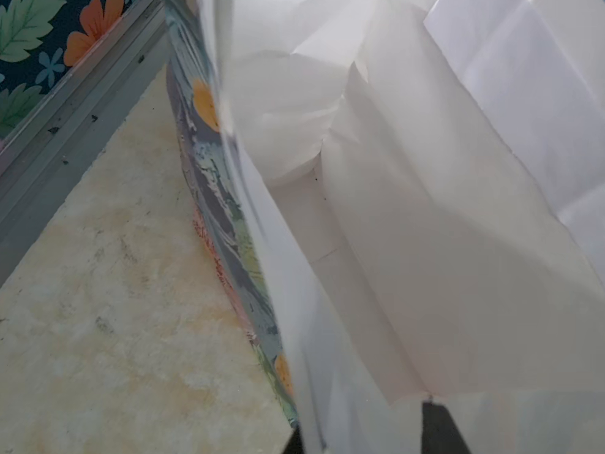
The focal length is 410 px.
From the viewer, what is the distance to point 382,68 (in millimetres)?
194

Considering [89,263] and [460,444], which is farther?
[89,263]

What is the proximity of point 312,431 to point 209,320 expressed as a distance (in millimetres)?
250

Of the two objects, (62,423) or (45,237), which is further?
(45,237)

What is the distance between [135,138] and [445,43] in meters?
0.294

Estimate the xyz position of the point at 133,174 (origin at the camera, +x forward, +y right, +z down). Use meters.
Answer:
(0.360, -0.130, -0.041)

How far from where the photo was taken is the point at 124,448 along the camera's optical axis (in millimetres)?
287

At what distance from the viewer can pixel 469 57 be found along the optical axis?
145mm

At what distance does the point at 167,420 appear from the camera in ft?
0.971

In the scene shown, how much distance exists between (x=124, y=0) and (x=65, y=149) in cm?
17.7

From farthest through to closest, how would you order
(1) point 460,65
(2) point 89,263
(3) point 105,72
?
(3) point 105,72 > (2) point 89,263 > (1) point 460,65

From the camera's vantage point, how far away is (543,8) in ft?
0.386

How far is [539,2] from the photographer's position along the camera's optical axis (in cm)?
11.8

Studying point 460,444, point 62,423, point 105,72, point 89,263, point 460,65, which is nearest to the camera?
point 460,444

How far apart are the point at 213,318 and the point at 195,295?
2.1cm

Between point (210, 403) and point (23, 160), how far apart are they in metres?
0.248

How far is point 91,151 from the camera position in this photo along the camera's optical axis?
1.277 ft

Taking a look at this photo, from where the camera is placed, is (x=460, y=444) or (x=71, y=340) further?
(x=71, y=340)

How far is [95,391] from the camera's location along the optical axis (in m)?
0.297

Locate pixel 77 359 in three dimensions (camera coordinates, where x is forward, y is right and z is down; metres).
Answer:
(0.303, -0.139, 0.078)

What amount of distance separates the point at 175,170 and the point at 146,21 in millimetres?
200

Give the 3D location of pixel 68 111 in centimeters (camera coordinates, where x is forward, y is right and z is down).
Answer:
(41.2, -20.5, -10.1)

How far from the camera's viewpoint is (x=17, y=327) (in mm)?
305
